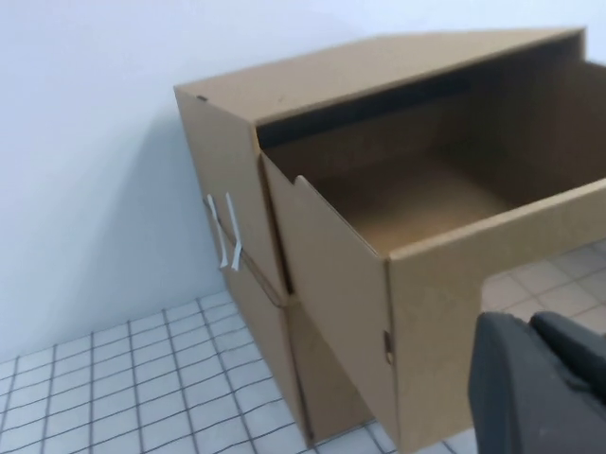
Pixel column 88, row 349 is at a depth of 28.4 inches.
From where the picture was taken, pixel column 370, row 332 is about 11.4 inches away.
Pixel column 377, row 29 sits 28.2 inches from the camera.
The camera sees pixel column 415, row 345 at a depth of 10.6 inches.
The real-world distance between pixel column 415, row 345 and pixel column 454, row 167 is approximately 13.5 inches.
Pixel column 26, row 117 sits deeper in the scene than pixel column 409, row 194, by 3.5 inches.
